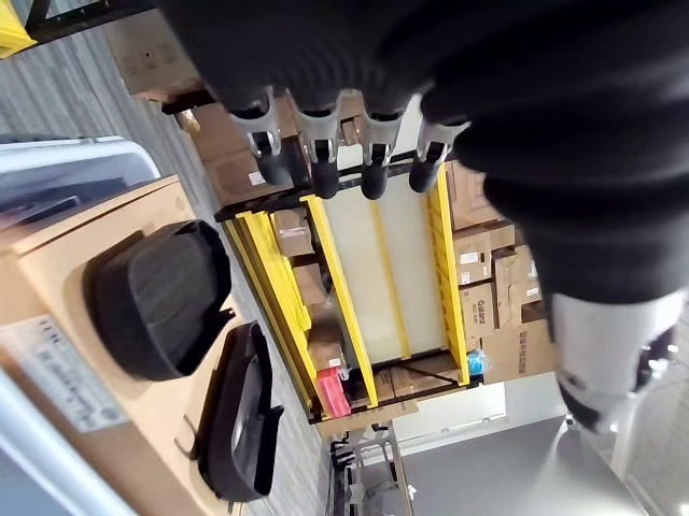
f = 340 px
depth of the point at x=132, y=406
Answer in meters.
0.303 m.

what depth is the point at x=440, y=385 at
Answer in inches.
94.7 in.

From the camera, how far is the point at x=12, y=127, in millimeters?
753 mm.

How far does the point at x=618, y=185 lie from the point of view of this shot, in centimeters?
6.3 cm.

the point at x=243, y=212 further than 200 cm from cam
No.

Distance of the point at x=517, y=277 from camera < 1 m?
No.

